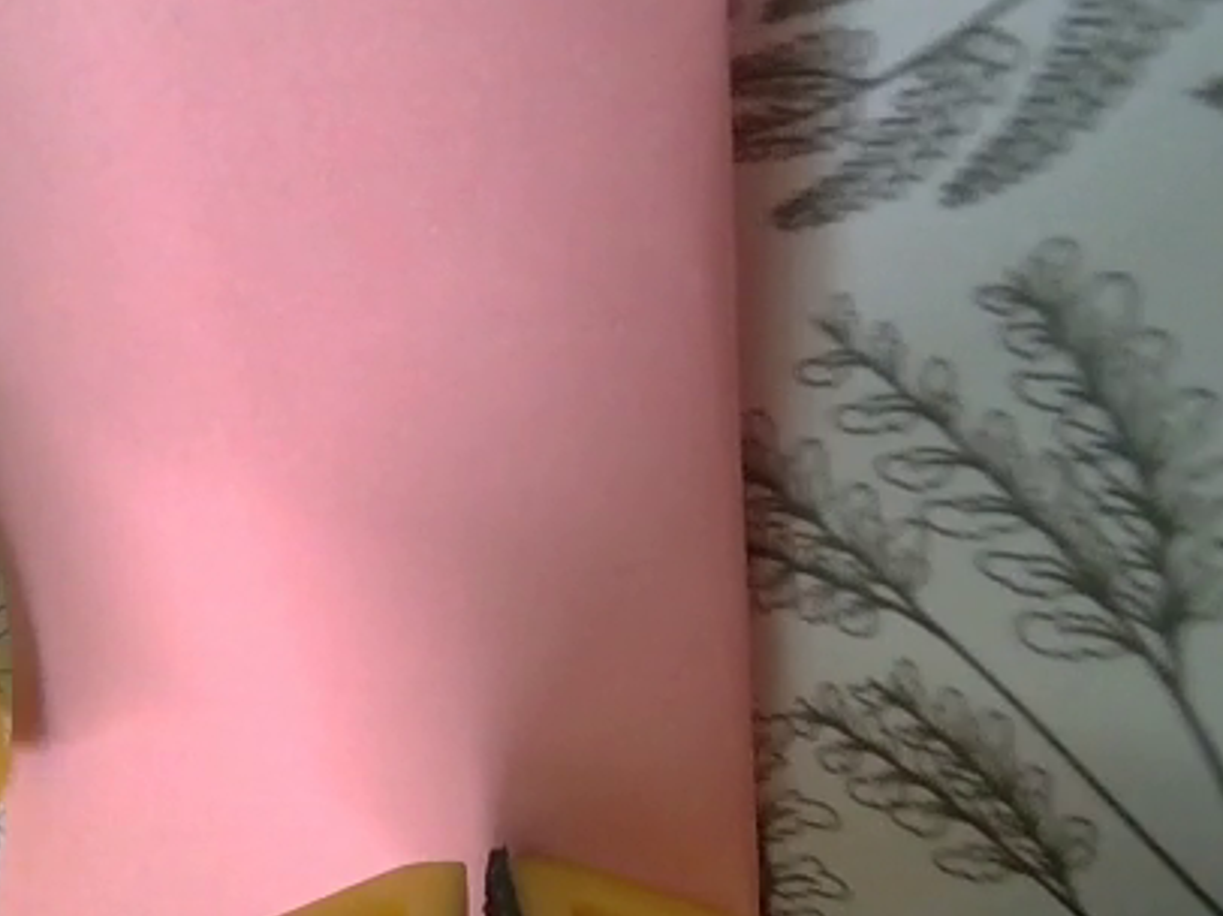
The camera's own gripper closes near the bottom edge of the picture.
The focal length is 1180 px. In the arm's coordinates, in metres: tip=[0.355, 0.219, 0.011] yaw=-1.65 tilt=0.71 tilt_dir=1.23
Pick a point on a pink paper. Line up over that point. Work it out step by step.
Pink paper: at (320, 345)
Going straight down, the gripper lands at: (502, 904)
Gap right in the picture ≈ -0.014 m
Gap up in the picture ≈ 0.045 m
Picture right, in the arm's axes = (cos(yaw), sin(yaw)) = (cos(-1.65), sin(-1.65)) = (-0.079, -0.997)
Picture up, in the arm's axes = (-sin(yaw), cos(yaw)) = (0.997, -0.079)
Move = gap right × picture right + gap up × picture up = -0.014 × (-0.079, -0.997) + 0.045 × (0.997, -0.079) = (0.046, 0.010) m
New position = tip + move = (0.355, 0.219) + (0.046, 0.010) = (0.401, 0.229) m
Distance to move = √(0.046² + 0.010²) = 0.047 m
Lined up already (within 0.02 m)? 0.047 ≥ 0.02, so no
